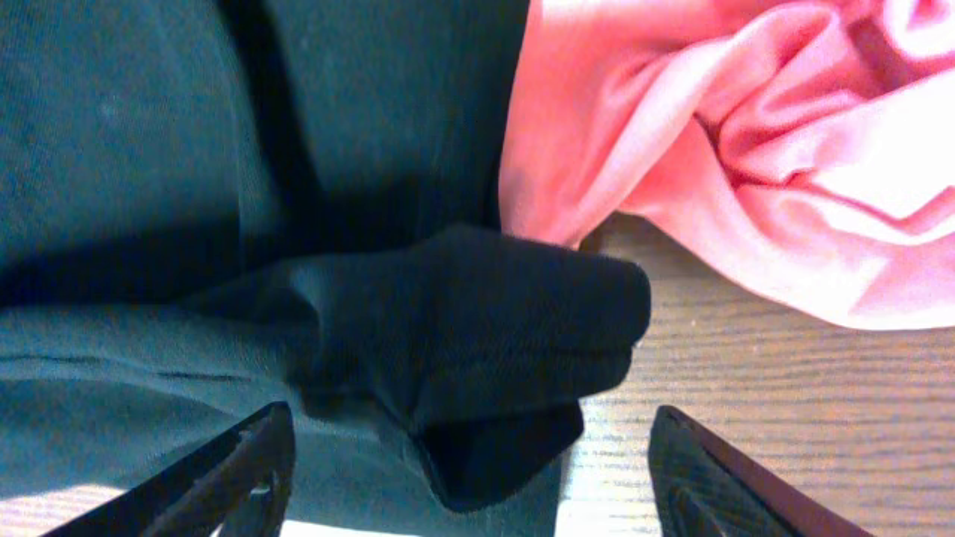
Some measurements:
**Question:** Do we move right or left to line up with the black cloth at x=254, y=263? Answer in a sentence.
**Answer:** To center on the black cloth at x=254, y=263, the arm must translate left.

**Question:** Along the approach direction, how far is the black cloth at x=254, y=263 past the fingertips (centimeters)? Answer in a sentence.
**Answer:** Projected onto the approach axis, the distance from the fingertips to the black cloth at x=254, y=263 comes to 6 cm.

